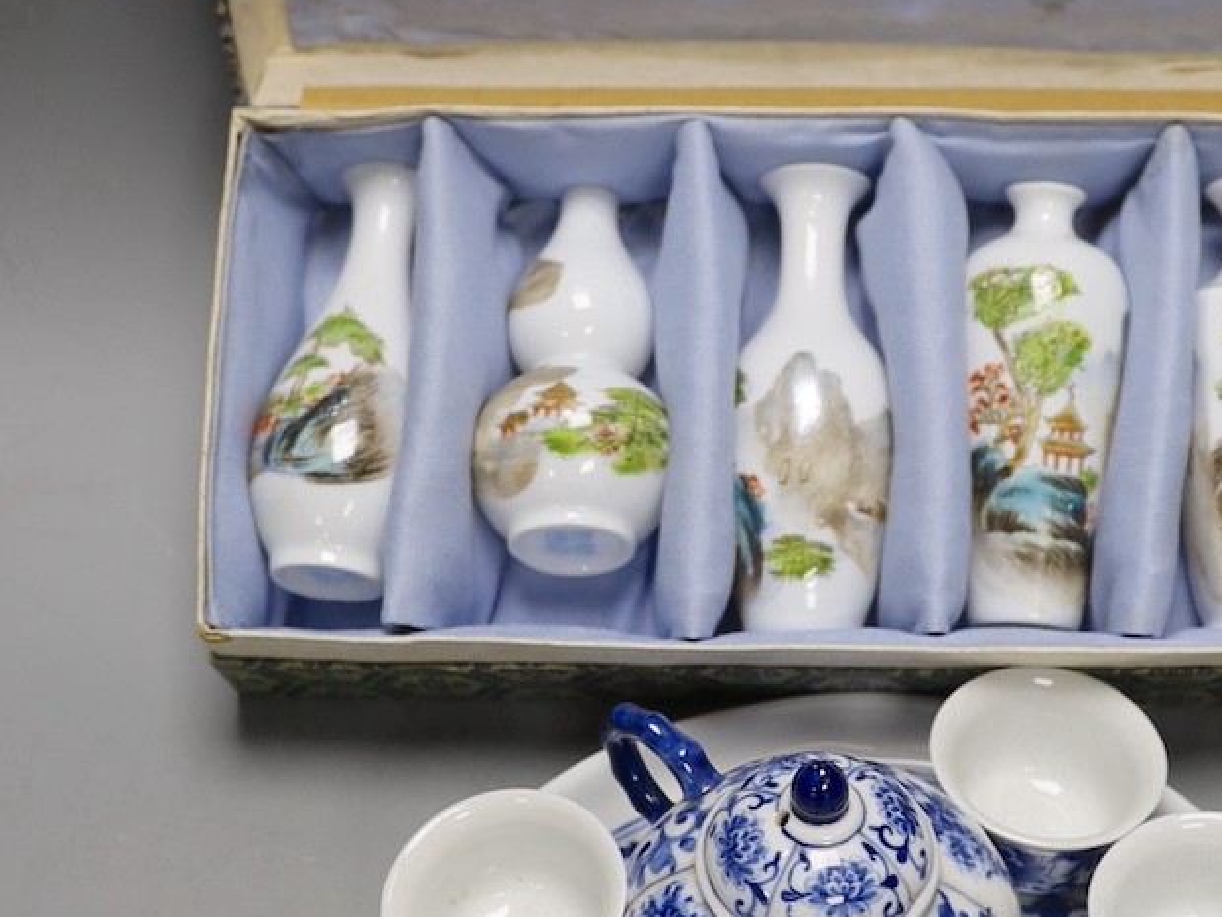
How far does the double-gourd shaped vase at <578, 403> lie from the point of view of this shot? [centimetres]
70.1 cm
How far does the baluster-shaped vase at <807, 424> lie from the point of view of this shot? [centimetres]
71.4 cm
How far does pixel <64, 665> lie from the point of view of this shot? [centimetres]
72.9 cm
